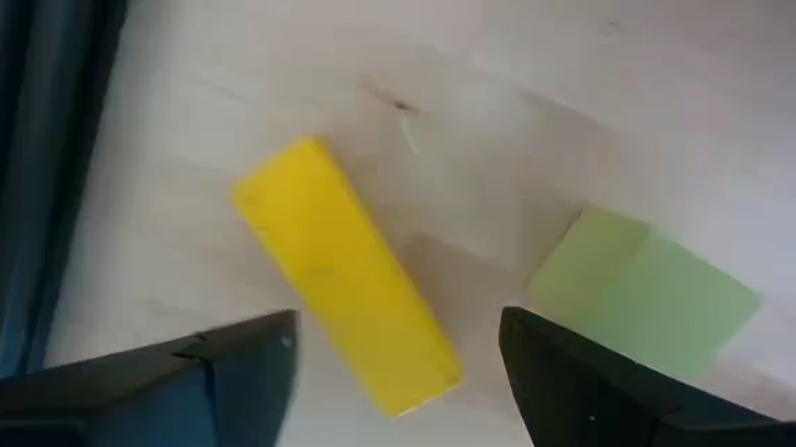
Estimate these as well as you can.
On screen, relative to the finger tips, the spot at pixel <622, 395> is lower.
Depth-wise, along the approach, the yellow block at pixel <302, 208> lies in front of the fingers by 1.1 cm.
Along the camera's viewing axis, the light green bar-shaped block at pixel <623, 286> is 9.5 cm out.
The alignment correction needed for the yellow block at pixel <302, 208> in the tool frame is 2.4 cm to the left and 2.8 cm up.
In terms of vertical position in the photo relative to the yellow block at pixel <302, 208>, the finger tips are further down.
